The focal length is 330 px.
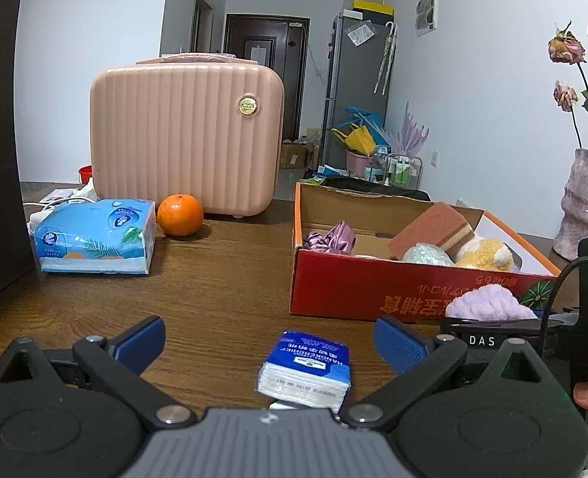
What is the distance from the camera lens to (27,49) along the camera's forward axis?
1961 mm

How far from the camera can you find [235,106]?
1.390 feet

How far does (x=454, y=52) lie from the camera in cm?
147.7

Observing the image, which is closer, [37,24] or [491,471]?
[491,471]

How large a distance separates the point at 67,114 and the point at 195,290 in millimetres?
3004

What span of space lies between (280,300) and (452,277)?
6.76 inches

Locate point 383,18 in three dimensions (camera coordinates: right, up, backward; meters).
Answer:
(0.878, 2.051, -2.495)

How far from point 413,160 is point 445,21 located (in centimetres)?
95.1

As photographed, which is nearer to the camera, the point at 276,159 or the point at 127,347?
the point at 127,347

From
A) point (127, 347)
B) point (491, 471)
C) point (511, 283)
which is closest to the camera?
point (491, 471)

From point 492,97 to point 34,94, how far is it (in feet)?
11.746

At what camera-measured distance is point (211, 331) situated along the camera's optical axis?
10.75 inches

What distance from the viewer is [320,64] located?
13.621ft

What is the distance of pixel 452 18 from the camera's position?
1.429m

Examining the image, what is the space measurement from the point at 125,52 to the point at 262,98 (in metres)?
2.545

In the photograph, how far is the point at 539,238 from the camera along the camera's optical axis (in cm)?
63.8

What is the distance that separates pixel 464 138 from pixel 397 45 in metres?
1.559

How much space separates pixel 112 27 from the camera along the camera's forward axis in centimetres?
201.0

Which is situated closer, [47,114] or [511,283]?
[511,283]

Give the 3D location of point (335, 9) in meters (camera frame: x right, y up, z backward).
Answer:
(0.634, 3.185, -3.745)

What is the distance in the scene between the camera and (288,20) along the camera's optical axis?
3.884m

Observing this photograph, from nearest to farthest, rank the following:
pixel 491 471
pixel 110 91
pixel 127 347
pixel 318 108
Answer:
pixel 491 471 → pixel 127 347 → pixel 110 91 → pixel 318 108

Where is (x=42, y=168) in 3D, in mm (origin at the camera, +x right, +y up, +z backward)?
(-2465, 704, -2494)
